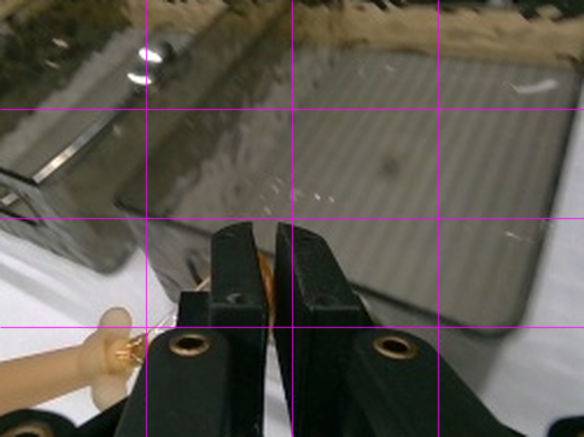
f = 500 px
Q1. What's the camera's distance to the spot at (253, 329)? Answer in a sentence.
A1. The spot at (253, 329) sits about 75 mm away.

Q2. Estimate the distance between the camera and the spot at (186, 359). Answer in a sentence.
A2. Its depth is about 65 mm.

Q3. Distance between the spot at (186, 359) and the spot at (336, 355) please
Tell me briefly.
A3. Approximately 24 mm.

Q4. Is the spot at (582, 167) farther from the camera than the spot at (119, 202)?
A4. yes

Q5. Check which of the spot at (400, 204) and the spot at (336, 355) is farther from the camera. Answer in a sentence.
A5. The farther one is the spot at (400, 204).

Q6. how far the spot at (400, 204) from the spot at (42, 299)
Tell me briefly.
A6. Around 206 mm.

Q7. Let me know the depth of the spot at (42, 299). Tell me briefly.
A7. Close to 269 mm.

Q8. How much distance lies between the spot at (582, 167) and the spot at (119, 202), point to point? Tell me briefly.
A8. Close to 236 mm.

